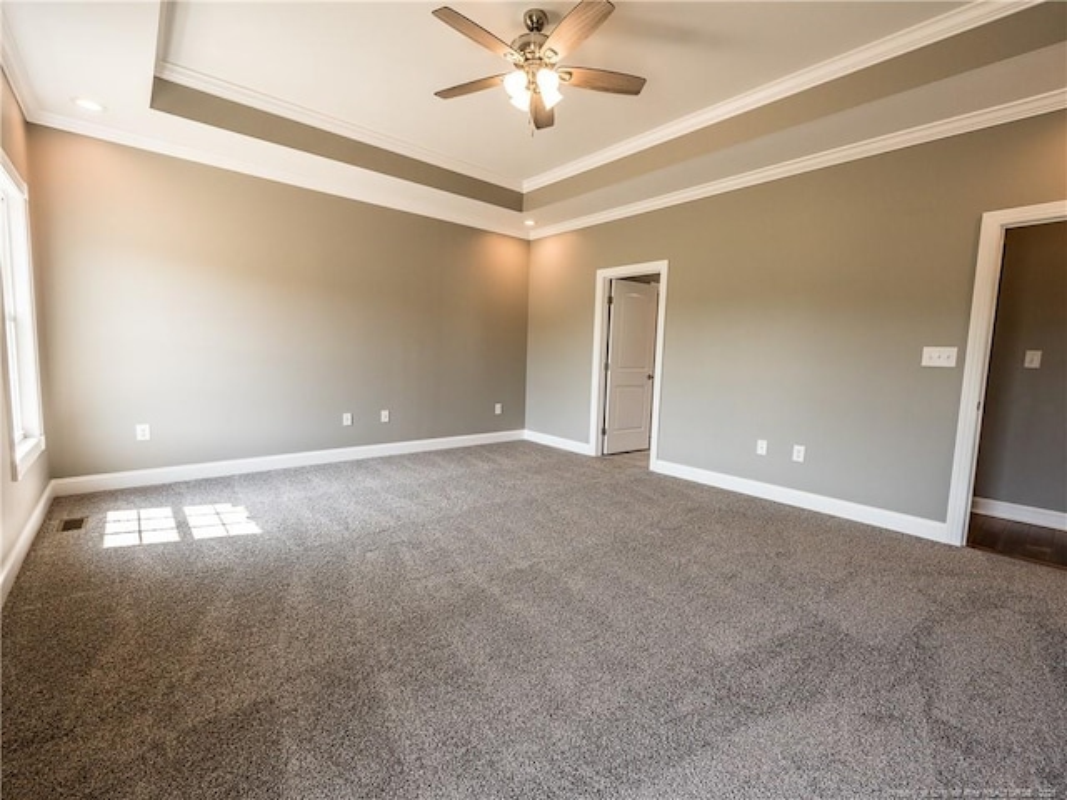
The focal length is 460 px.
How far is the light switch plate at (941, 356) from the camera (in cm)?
305.3
